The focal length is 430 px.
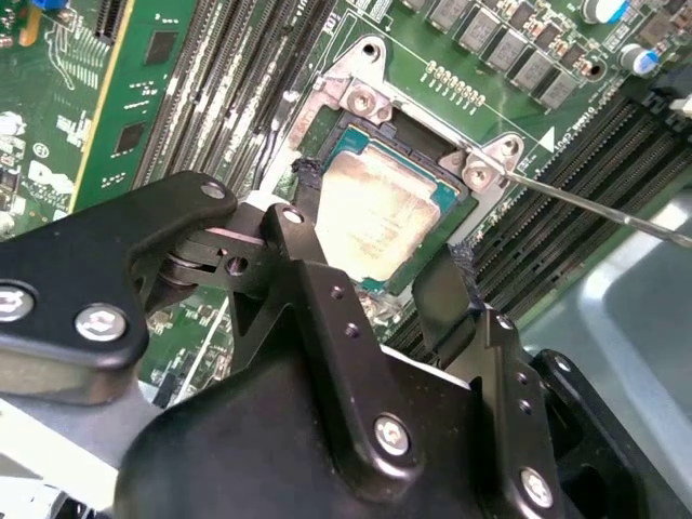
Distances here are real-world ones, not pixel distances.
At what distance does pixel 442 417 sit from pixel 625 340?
106 millimetres

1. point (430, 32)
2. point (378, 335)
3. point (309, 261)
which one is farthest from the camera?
point (378, 335)

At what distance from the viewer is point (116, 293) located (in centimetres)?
6.6

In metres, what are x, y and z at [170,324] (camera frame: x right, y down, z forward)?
(-0.079, 0.031, 0.195)

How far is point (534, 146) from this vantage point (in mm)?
143

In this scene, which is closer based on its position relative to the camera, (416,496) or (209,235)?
(416,496)

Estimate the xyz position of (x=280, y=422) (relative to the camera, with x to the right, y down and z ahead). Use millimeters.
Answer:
(-9, 24, 63)

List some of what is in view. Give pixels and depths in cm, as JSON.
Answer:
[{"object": "cpu", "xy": [373, 211], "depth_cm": 15.0}, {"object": "thin locking lever", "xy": [604, 210], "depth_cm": 10.4}]

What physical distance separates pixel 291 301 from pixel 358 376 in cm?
2.4

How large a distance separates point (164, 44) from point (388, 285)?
0.113 metres

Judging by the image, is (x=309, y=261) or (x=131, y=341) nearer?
(x=131, y=341)

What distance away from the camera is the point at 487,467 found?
72mm

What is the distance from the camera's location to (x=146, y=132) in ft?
0.447

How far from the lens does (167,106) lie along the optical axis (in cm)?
13.6

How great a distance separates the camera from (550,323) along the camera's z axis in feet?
0.583

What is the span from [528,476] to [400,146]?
0.103 meters

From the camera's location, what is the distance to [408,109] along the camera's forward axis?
0.132m

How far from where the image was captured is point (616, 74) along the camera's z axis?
0.426ft
